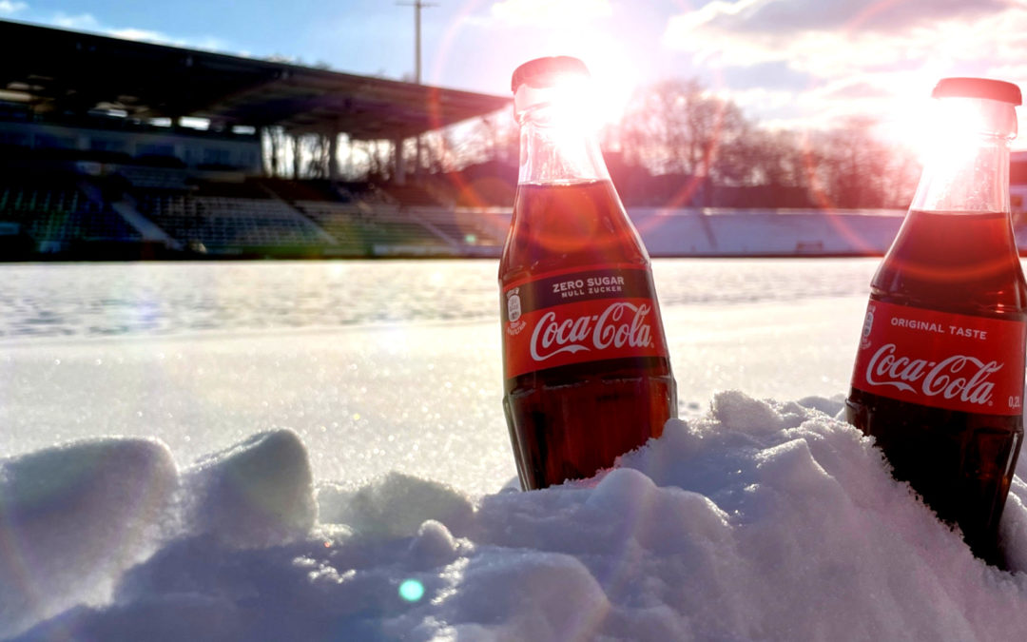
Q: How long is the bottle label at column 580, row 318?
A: 5.4 cm
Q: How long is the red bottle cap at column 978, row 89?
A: 2.9 cm
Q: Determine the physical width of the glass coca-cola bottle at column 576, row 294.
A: 5.3 cm
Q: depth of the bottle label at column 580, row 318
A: 41.9 cm
